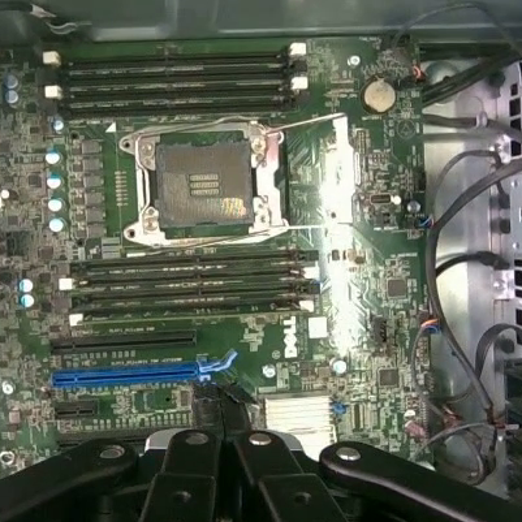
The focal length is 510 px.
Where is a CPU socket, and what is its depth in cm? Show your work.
Pixel: (206, 190)
Edges: (137, 187), (274, 181)
Span in the image = sqrt((274 - 137)**2 + (187 - 181)**2) = 137 px
Actual span ~ 8.5 cm
Distance = focal length * actual span / span in the image = 510 * 8.5 / 137 = 31.6 cm
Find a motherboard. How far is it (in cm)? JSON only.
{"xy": [172, 218], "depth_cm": 32.0}
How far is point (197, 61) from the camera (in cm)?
31.5
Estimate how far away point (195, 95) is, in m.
0.32
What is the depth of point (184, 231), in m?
0.32
